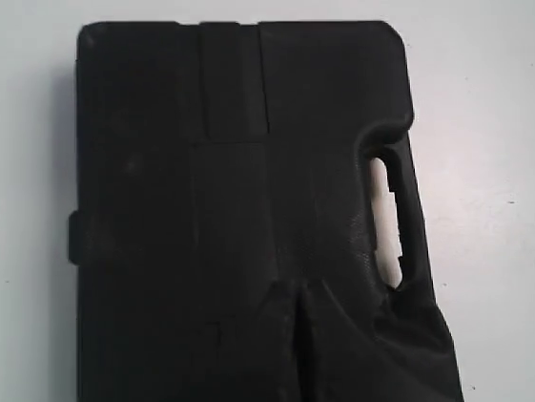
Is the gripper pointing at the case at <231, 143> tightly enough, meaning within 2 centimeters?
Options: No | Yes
No
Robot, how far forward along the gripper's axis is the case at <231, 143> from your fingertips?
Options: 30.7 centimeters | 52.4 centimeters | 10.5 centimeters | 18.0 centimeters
18.0 centimeters
